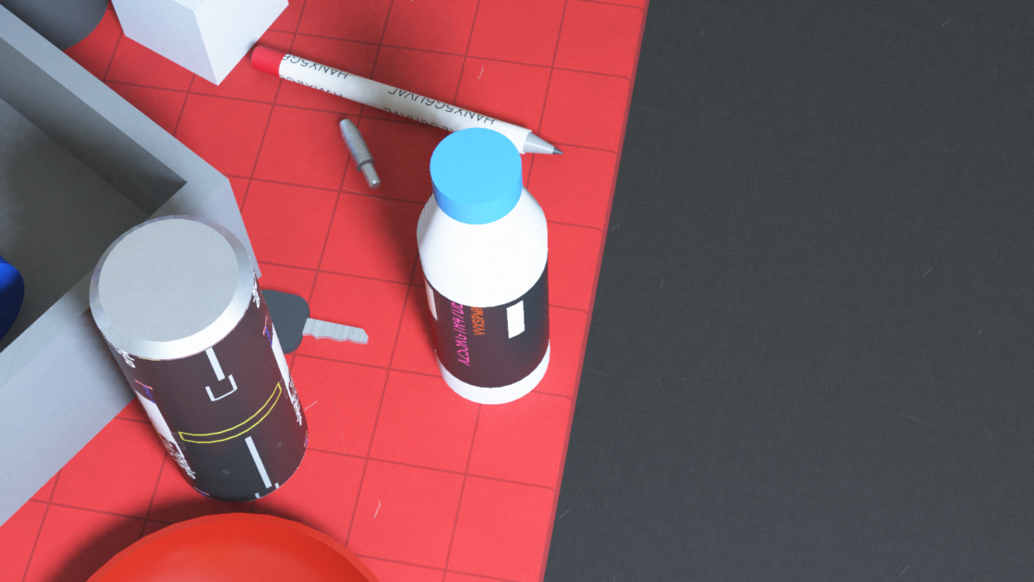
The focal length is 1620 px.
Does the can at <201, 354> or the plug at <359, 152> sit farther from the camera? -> The plug.
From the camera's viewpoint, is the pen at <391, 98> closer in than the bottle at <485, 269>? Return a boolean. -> False
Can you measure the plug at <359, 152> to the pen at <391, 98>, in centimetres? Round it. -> 3cm.
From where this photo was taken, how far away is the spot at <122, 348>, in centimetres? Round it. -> 51cm.
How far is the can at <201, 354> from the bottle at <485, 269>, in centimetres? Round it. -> 10cm.
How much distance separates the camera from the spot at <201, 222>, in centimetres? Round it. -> 53cm.
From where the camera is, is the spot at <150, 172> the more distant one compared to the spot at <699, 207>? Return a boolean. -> False
